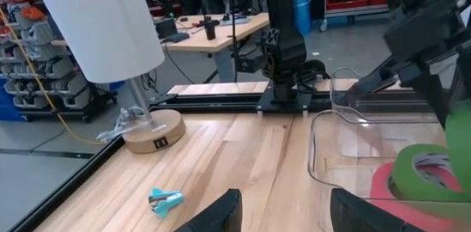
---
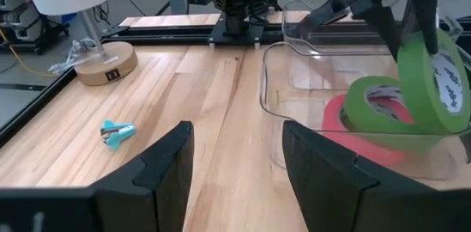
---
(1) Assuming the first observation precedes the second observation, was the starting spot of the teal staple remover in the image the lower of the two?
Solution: yes
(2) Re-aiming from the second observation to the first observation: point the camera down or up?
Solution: up
